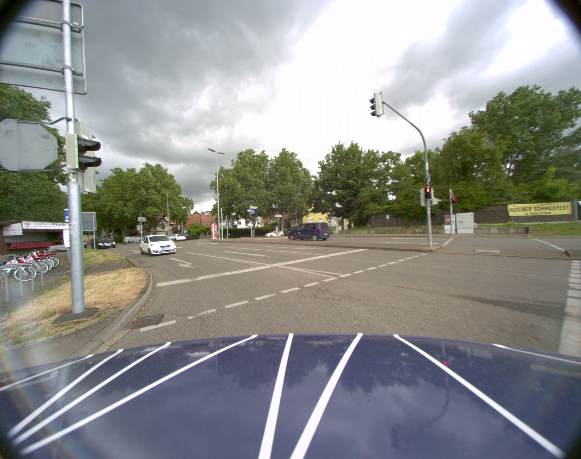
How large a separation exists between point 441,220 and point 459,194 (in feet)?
9.24

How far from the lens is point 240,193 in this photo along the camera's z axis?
40.4 meters

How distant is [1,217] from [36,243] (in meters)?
4.33

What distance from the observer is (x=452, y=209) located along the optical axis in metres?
19.3

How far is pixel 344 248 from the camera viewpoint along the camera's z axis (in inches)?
534

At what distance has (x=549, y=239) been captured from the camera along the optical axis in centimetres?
1361

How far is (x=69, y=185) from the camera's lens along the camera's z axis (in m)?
3.64

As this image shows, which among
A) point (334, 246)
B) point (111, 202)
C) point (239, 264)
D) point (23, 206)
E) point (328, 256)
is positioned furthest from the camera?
point (111, 202)

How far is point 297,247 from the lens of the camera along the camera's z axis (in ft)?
51.0

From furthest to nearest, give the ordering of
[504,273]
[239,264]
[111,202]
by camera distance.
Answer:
[111,202], [239,264], [504,273]

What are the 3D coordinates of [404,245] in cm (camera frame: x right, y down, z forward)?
(773, 92, 1397)

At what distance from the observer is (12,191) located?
19599 mm

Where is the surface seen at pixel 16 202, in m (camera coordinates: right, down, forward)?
(-26.69, -2.83, 19.80)

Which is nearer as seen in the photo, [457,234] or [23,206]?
[457,234]

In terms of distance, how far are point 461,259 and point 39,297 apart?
15.1m

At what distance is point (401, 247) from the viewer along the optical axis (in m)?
12.2

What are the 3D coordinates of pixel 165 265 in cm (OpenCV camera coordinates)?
(-675, 180, 1092)

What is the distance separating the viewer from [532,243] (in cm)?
1240

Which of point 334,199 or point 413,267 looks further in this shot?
point 334,199

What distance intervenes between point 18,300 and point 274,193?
4130 cm

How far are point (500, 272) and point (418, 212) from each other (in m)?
15.7

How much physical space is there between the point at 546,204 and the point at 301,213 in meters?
40.3

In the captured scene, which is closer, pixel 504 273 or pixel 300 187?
pixel 504 273
